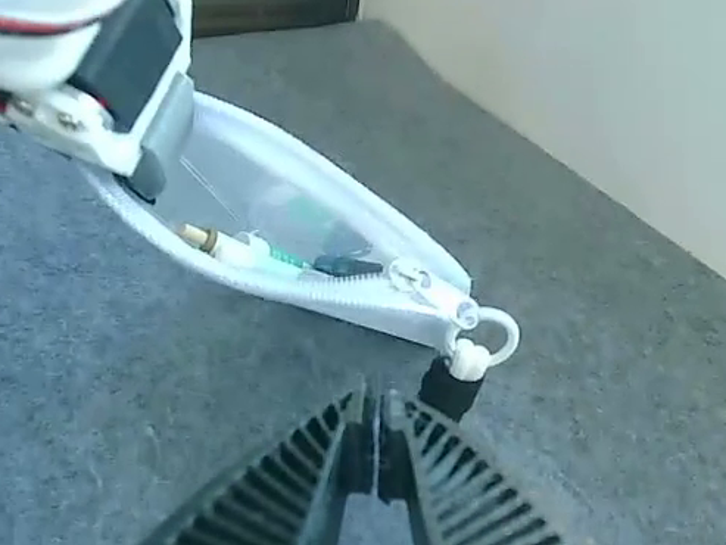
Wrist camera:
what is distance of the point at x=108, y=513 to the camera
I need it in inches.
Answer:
11.4
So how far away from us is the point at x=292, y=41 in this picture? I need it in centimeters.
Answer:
67.8
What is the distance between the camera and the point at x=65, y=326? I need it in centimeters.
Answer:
36.4
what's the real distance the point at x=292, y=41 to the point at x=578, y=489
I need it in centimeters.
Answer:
52.1
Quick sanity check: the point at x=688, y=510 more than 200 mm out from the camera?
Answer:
Yes.
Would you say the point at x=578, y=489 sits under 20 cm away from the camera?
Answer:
No.
